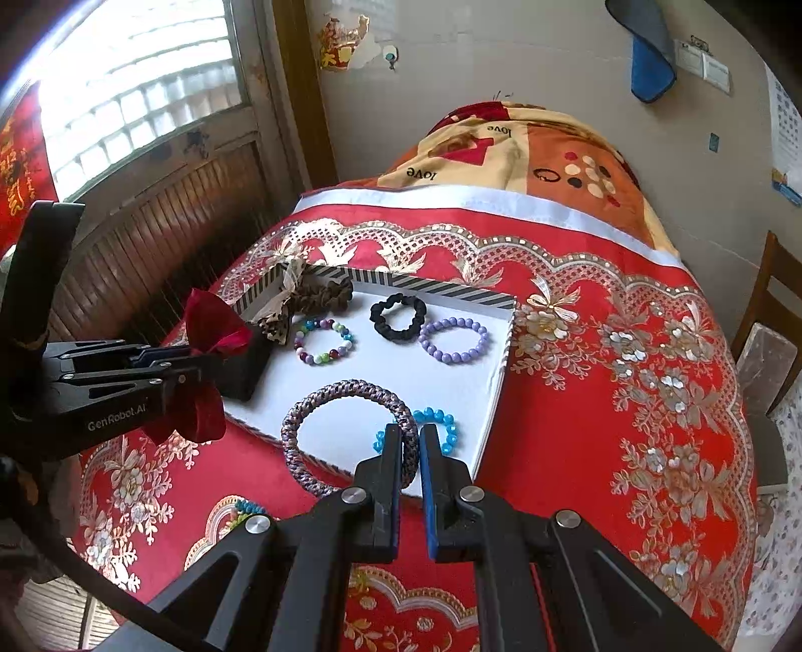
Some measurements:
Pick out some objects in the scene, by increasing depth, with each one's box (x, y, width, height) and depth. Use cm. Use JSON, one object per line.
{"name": "blue bead bracelet", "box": [373, 407, 86, 48], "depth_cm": 26.0}
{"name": "white box", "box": [224, 264, 292, 214], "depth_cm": 26.4}
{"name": "purple bead bracelet", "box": [418, 317, 71, 47], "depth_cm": 32.9}
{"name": "black scrunchie", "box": [370, 293, 57, 49], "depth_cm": 33.5}
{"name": "colorful bead bracelet", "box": [294, 319, 59, 47], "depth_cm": 35.1}
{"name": "brown scrunchie", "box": [288, 277, 65, 39], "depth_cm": 36.0}
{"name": "orange patterned blanket", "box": [340, 101, 339, 156], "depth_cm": 46.3}

